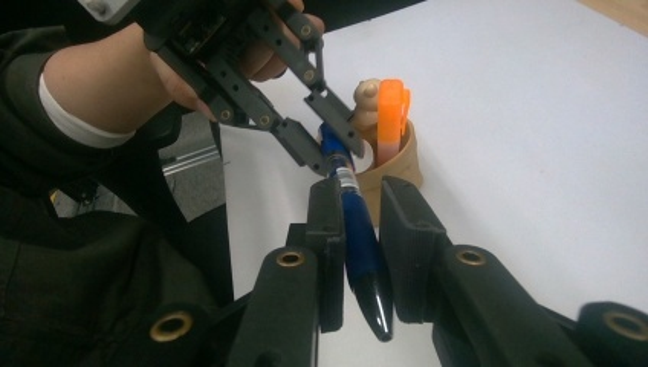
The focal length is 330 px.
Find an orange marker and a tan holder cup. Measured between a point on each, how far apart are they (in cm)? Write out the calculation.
Orange marker: pixel (393, 121), depth ≈ 21.3 cm
Tan holder cup: pixel (398, 164), depth ≈ 23.8 cm
Offset across the image ≈ 2.7 cm
Depth offset = 23.8 - 21.3 = 2.5 cm
Total distance = sqrt(offset across the image^2 + depth offset^2) = sqrt(2.7^2 + 2.5^2) = 3.7 cm
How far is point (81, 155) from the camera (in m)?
0.37
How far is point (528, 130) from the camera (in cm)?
32.4
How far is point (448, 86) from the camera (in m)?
0.38
